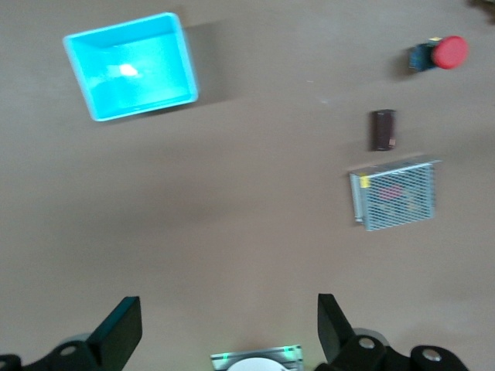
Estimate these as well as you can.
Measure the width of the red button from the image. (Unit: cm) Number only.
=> 3.9
